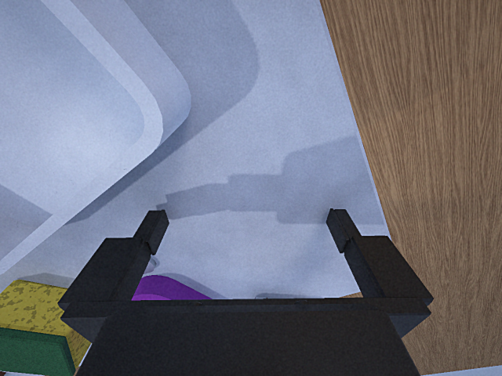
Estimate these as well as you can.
> I need to line up with the sponge seen at (x=37, y=331). How far sideways? A rough figure will do.
Left 157 millimetres
> From this vantage point, how far off is the sponge seen at (x=37, y=331)? A rough figure will do.
145 millimetres
